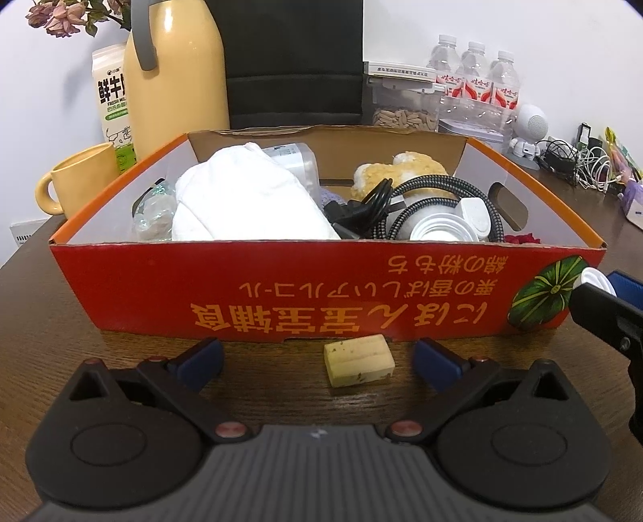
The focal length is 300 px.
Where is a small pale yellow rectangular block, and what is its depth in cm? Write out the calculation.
Pixel: (359, 360)
Opposite edges: (325, 367), (392, 355)
Size in the image = sqrt((392 - 325)^2 + (367 - 355)^2) = 68 px
Physical size: about 3.3 cm
Depth = focal length * physical size / size in the image = 300 * 3.3 / 68 = 14.6 cm
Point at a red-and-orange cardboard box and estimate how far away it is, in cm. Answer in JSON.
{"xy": [281, 297], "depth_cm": 13.3}
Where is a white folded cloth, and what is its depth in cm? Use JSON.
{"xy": [245, 200], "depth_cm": 15.3}
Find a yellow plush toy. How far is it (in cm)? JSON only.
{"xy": [406, 169], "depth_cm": 21.5}
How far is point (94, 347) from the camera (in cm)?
15.0
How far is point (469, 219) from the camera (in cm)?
16.3
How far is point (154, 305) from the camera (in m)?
0.14
